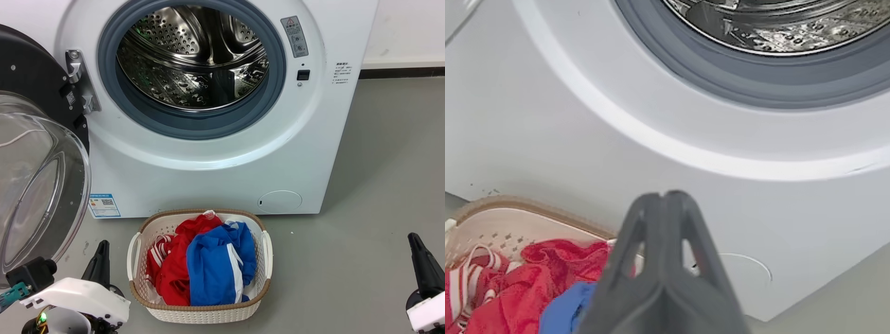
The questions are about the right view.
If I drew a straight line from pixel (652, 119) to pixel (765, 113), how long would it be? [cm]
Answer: 11.5 cm
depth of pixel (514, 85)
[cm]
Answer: 50.8 cm
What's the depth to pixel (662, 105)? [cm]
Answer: 52.6 cm
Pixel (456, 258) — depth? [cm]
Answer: 52.7 cm
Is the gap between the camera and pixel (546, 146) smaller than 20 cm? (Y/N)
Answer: N
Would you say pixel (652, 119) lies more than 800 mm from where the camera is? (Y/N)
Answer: N
